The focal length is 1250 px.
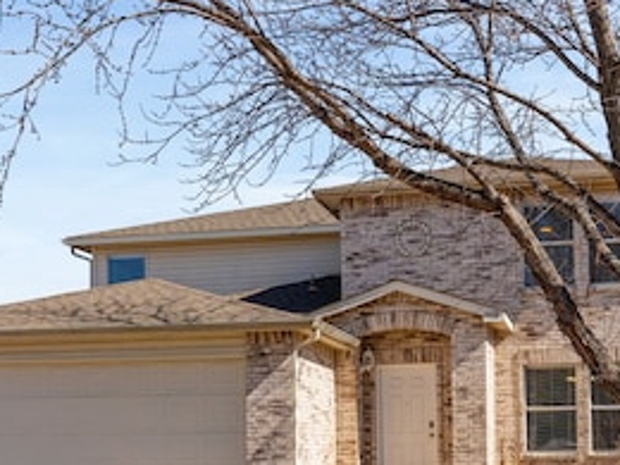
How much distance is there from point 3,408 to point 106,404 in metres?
1.69

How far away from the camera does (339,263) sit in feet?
79.5

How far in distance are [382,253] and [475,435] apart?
12.3 feet

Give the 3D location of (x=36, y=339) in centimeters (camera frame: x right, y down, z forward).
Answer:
(-413, 163, 1892)

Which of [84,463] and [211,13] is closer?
[211,13]

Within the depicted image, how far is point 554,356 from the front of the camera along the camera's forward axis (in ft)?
71.0

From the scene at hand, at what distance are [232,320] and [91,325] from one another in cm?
218

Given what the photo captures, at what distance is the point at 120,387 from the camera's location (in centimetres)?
1875

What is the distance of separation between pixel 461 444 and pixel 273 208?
835 cm

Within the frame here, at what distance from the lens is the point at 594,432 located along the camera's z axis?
70.3ft

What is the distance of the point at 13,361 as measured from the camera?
1919 cm

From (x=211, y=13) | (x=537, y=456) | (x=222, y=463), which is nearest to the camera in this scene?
(x=211, y=13)

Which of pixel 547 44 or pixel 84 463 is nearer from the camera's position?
pixel 547 44

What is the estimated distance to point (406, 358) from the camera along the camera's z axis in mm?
21091

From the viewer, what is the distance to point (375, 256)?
73.5 feet

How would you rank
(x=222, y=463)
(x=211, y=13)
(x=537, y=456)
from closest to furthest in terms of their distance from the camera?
(x=211, y=13) → (x=222, y=463) → (x=537, y=456)

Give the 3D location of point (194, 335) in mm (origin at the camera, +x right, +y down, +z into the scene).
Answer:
(-1702, 1513, 18372)

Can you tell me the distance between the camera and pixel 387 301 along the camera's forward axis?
20.8 m

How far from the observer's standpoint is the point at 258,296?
23700mm

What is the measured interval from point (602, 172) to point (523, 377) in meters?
3.80

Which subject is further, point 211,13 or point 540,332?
point 540,332

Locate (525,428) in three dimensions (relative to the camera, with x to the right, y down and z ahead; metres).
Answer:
(3.79, 3.43, 21.70)

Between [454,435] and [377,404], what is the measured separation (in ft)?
4.63
